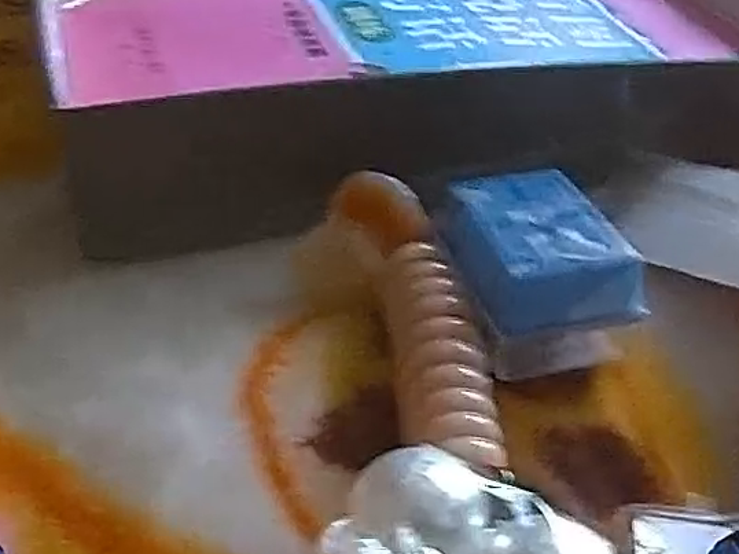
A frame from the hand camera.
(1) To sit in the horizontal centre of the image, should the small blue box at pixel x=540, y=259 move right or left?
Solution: left
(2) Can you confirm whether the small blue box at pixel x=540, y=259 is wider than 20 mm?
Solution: yes
